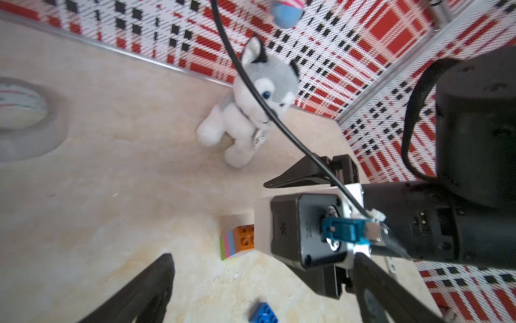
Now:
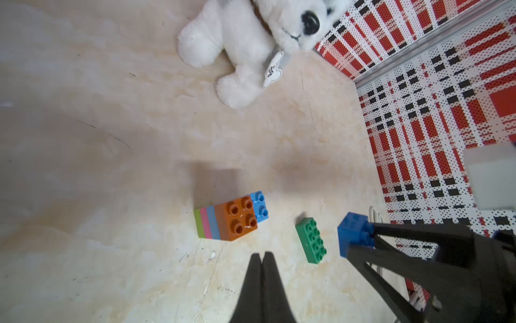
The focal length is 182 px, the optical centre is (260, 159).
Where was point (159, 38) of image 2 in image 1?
[185, 135]
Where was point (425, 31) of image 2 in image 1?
[378, 74]
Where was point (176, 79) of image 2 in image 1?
[198, 157]
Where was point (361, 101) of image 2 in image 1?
[346, 134]
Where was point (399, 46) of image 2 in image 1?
[362, 88]
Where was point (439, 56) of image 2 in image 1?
[396, 89]
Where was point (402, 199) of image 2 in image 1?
hidden
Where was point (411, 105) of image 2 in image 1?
[388, 129]
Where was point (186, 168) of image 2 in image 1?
[211, 215]
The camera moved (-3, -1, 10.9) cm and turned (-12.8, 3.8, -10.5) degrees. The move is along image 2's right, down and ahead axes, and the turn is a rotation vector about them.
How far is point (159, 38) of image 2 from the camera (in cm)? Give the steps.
Same point in image 1: (185, 135)
Lens distortion: small, but non-square pixels can throw off triangulation
Depth by eye ≈ 24.2 cm
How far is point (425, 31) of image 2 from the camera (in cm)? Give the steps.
Same point in image 1: (378, 74)
Lens distortion: small, but non-square pixels can throw off triangulation
Depth by eye ≈ 57.9 cm
